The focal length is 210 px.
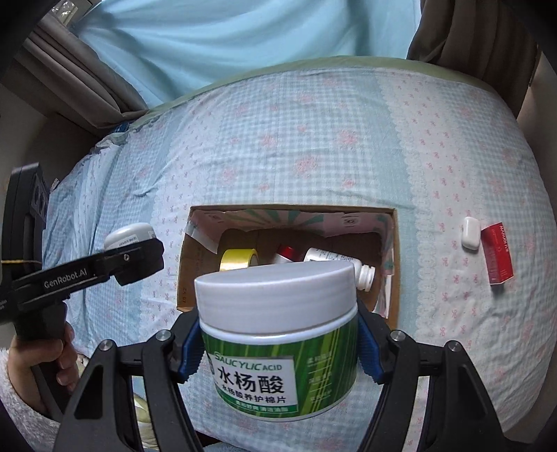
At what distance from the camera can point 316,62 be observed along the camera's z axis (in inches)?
18.49

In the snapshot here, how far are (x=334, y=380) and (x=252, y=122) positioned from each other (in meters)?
0.533

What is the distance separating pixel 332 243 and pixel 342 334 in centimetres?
29.1

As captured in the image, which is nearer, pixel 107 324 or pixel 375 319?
pixel 375 319

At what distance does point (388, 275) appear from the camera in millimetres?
239

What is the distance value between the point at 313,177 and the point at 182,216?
30.5cm

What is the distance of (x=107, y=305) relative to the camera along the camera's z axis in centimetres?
49.0

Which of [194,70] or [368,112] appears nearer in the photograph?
[368,112]

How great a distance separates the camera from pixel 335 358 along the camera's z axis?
6.1 cm

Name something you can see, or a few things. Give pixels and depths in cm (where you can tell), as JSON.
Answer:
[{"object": "white bottle", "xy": [328, 256]}, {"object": "yellow tape roll", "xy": [238, 263]}, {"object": "green jar", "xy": [279, 334], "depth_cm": 5.7}, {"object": "bed", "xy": [313, 139], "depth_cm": 40.6}]

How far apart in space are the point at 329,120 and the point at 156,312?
587mm

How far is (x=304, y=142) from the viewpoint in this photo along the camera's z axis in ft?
1.346

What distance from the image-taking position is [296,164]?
404 millimetres

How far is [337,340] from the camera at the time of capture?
2.43 inches

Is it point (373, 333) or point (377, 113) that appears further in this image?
point (377, 113)

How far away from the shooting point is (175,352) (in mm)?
67

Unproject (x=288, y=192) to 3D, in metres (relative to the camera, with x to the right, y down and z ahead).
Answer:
(0.017, -0.086, 0.396)

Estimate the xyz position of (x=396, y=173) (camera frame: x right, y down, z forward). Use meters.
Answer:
(0.217, -0.120, 0.340)
